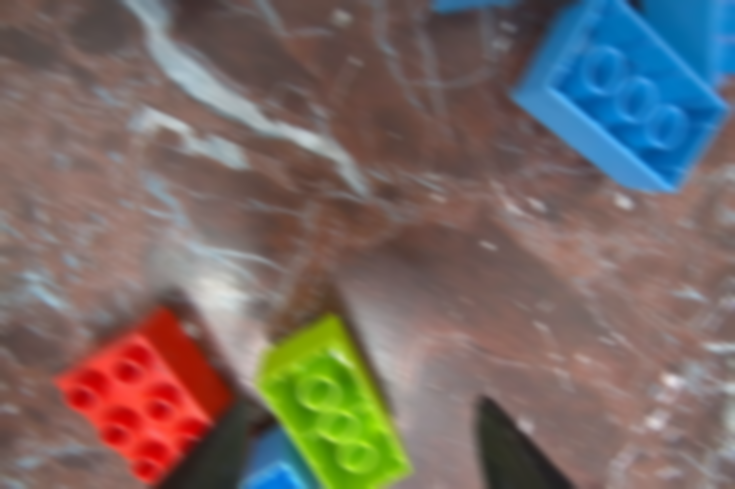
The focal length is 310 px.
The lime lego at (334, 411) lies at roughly 116 mm from the camera.
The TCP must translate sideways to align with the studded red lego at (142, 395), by 73 mm left.
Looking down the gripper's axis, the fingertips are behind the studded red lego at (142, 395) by 12 mm.
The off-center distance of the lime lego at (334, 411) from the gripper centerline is 9 mm left.
